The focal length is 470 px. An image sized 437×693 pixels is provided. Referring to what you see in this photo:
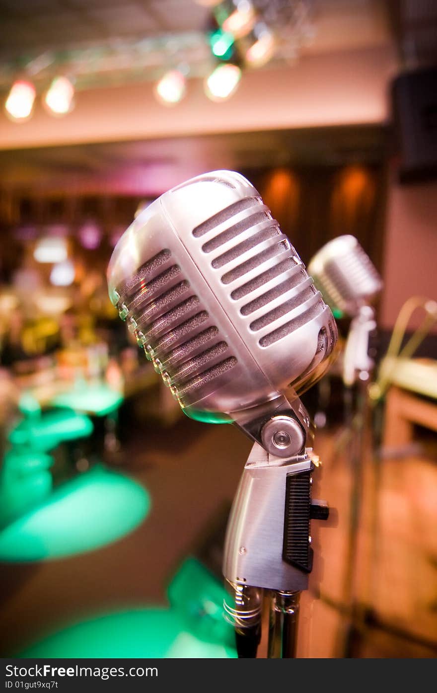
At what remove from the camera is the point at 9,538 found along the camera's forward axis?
2527 mm

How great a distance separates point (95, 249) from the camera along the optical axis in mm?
5504

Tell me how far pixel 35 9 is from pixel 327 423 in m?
3.93

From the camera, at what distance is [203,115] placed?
13.8 feet

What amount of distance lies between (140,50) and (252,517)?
14.2 ft

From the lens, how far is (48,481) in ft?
10.3

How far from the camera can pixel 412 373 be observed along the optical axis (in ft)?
10.7

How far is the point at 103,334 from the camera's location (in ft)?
16.3

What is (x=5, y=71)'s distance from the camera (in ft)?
14.0

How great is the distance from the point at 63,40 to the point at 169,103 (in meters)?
0.96

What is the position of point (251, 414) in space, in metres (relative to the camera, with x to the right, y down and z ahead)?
(0.04, 0.08, 0.54)

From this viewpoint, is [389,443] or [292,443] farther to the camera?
[389,443]

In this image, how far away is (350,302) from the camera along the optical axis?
53.2 inches

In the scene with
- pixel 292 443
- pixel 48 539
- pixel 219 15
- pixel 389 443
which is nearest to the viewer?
pixel 292 443

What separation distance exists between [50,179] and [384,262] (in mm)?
3885

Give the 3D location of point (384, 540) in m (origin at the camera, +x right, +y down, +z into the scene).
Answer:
(0.87, 1.02, 2.45)

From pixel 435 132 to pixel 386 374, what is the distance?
5.50 ft

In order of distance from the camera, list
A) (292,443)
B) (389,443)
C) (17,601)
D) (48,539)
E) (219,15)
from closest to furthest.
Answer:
1. (292,443)
2. (17,601)
3. (48,539)
4. (219,15)
5. (389,443)

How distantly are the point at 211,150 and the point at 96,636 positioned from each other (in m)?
3.92

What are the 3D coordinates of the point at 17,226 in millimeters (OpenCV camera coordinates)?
(-2476, -1471, 5762)

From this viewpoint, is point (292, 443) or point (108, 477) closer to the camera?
point (292, 443)

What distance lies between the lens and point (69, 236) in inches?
221

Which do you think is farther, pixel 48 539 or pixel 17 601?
pixel 48 539
